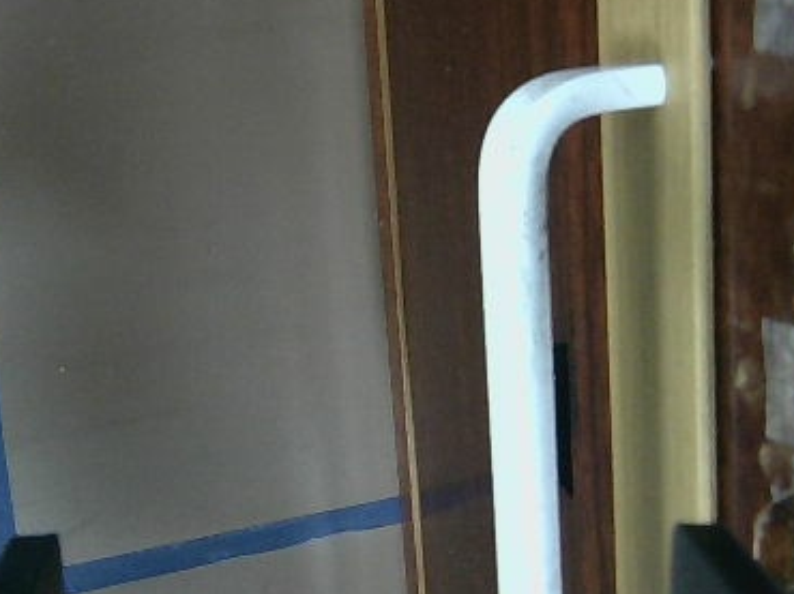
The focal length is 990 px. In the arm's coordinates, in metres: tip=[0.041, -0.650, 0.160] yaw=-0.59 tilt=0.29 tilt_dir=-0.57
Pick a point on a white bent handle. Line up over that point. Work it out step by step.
White bent handle: at (550, 104)
Going straight down, the gripper lands at: (175, 323)
Error right in the image ≈ 0.038 m
Error up in the image ≈ 0.071 m
Image right, in the arm's axes = (cos(yaw), sin(yaw)) = (cos(-0.59), sin(-0.59)) = (0.831, -0.556)
Image up, in the arm's axes = (-sin(yaw), cos(yaw)) = (0.556, 0.831)
Move = error right * image right + error up * image up = 0.038 * (0.831, -0.556) + 0.071 * (0.556, 0.831) = (0.071, 0.038) m
Goal = tip + move = (0.041, -0.650) + (0.071, 0.038) = (0.112, -0.612) m
Distance to move = sqrt(0.071^2 + 0.038^2) = 0.081 m
Already lined up (within 0.02 m)? 0.081 >= 0.02, so no
